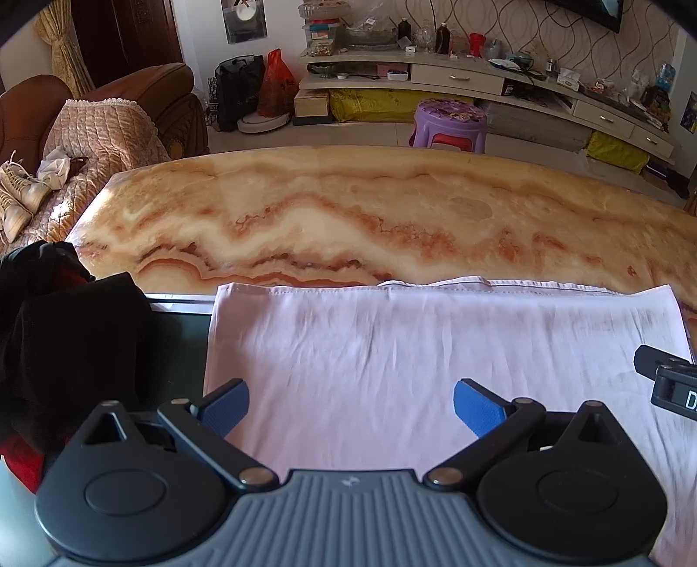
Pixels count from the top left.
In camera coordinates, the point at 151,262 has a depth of 0.315 meters.
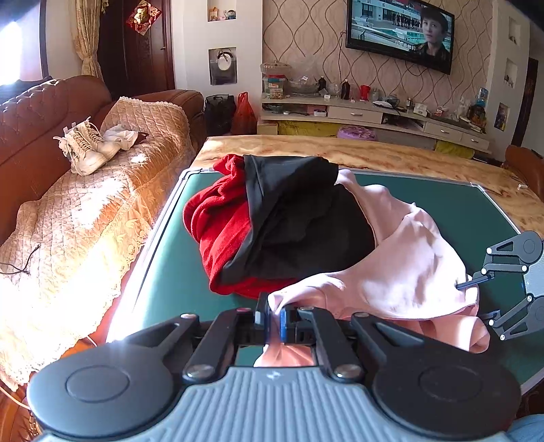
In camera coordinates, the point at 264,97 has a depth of 1.820 meters.
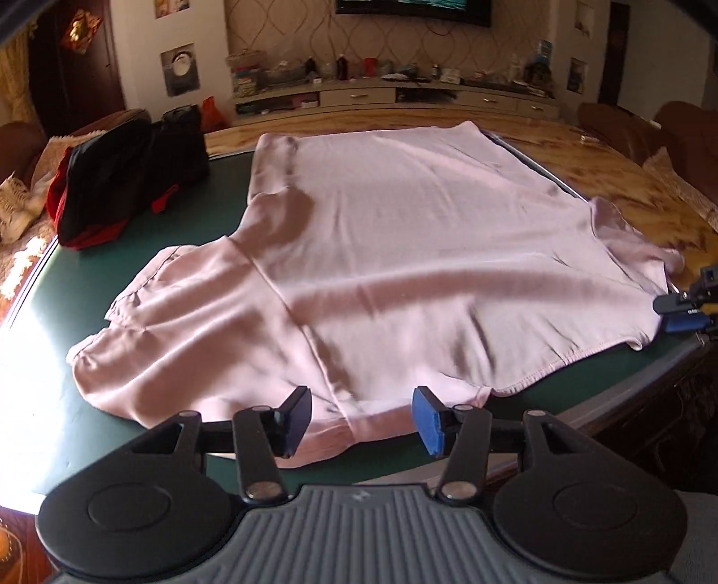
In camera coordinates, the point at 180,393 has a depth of 0.219 meters.
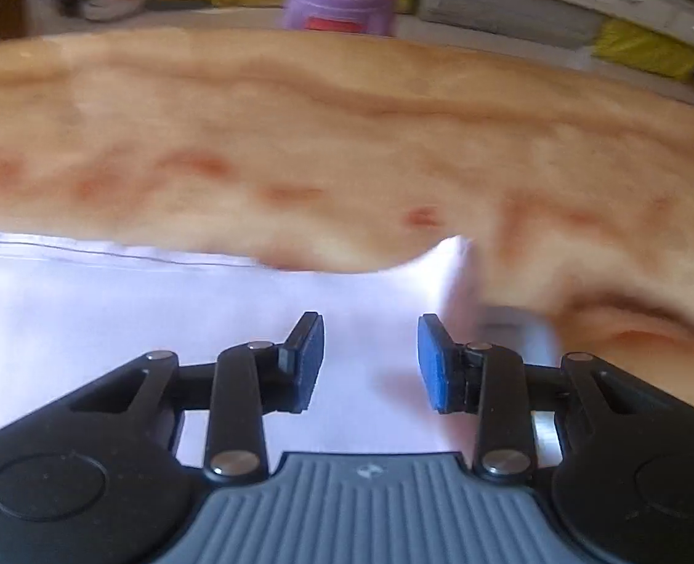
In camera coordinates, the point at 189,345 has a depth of 0.173 meters.
